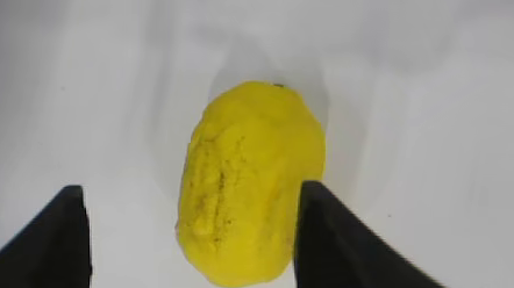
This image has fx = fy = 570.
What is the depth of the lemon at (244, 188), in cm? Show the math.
Real span ≈ 6.7 cm
Opposite edges: (209, 281), (284, 86)
Apparent span = sqrt((284 - 209)^2 + (281 - 86)^2) = 209 px
Distance = focal length * real span / apparent span = 570 * 6.7 / 209 = 18.3 cm
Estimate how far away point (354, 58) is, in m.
0.210
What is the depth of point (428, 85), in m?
0.203
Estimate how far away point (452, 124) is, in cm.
19.9
